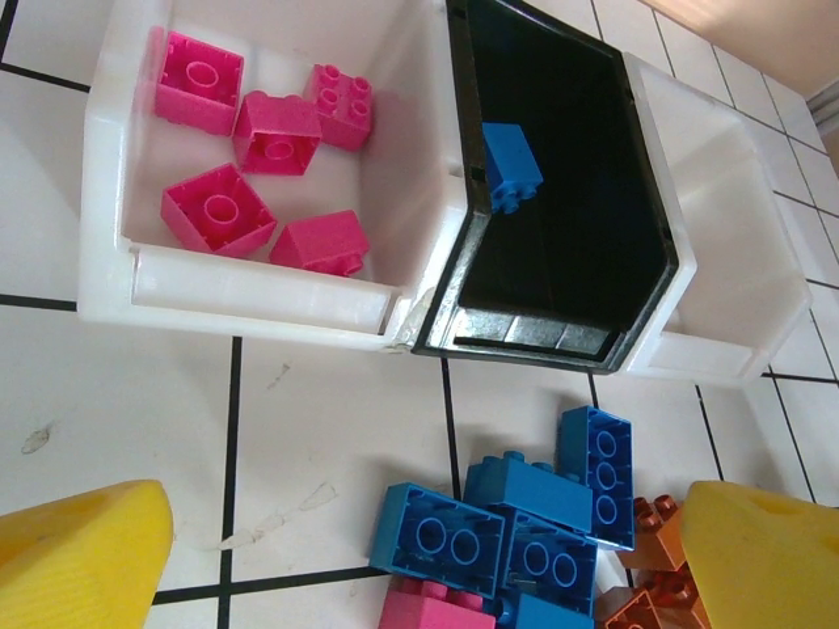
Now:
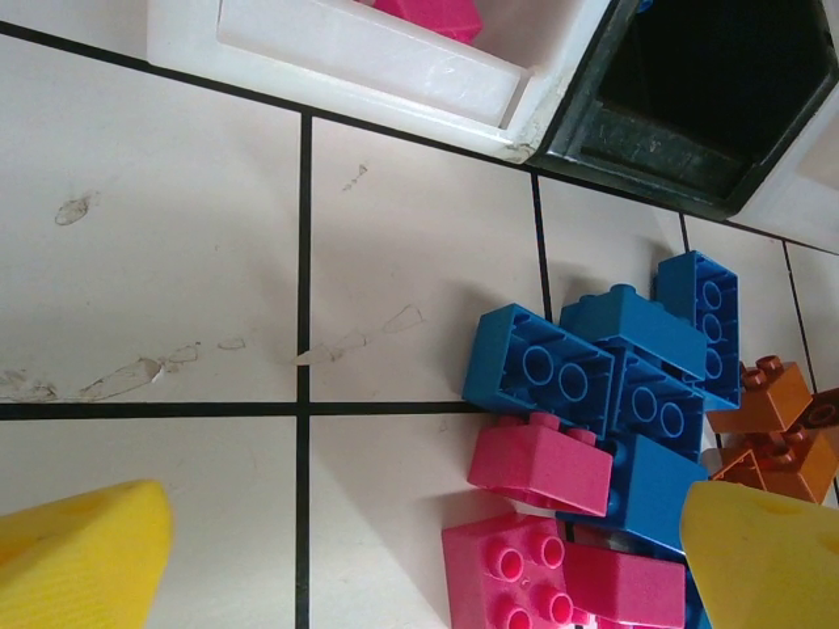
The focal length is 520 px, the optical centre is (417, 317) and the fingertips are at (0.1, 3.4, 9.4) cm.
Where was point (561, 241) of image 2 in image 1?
[468, 407]
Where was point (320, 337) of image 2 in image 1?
[243, 522]
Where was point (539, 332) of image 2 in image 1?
[432, 504]
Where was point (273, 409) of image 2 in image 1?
[198, 593]
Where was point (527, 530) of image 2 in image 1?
out of view
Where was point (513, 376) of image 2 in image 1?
[406, 549]
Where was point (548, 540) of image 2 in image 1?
out of view
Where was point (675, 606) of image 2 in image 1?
out of view
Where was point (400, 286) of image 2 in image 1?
[317, 467]
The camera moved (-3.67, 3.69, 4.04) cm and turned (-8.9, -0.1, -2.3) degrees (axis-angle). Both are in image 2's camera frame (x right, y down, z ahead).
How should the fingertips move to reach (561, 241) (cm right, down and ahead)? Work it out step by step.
Same point in image 1: (468, 407)
Lens distortion: small
Corrected for the turn = (468, 407) rotated by (8.9, 0.1, 2.3) degrees = (466, 327)
Disparity in x = 466 - 561 = -95 px
Pixels from centre = 466 - 417 = 49 px
Depth = (focal length * move right - pixels from centre * move ahead) / disparity = (520 * (-3.67) - 49 * 4.04) / (-95) = (-1908.4 - 197.96) / (-95) = -2106.36 / (-95) = 22.2 cm
Right of the camera = (x - centre x) * depth / focal length = (561 - 417) * 22.2 / 520 = 6.1 cm
Down from the camera = (y - centre y) * depth / focal length = (241 - 317) * 22.2 / 520 = -3.2 cm
Offset = (right, down, depth) - fingertips = (6.1, -3.2, 22.2) - (0.1, 3.4, 9.4) = (6.0, -6.6, 12.8) cm
Between the fingers? no
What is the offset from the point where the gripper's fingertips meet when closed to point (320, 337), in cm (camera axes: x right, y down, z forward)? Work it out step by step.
Same point in image 1: (243, 522)
Lens distortion: small
Corrected for the turn = (243, 522) rotated by (8.9, 0.1, 2.3) degrees = (246, 427)
Disparity in y = 427 - 337 = 90 px
Pixels from centre = 427 - 317 = 110 px
Depth = (focal length * move down - pixels from centre * move ahead) / disparity = (520 * 3.69 - 110 * 4.04) / 90 = (1918.8 - 444.4) / 90 = 1474.4 / 90 = 16.4 cm
Right of the camera = (x - centre x) * depth / focal length = (320 - 417) * 16.4 / 520 = -3.1 cm
Down from the camera = (y - centre y) * depth / focal length = (337 - 317) * 16.4 / 520 = 0.6 cm
Offset = (right, down, depth) - fingertips = (-3.1, 0.6, 16.4) - (0.1, 3.4, 9.4) = (-3.2, -2.8, 7.0) cm
Between the fingers? no
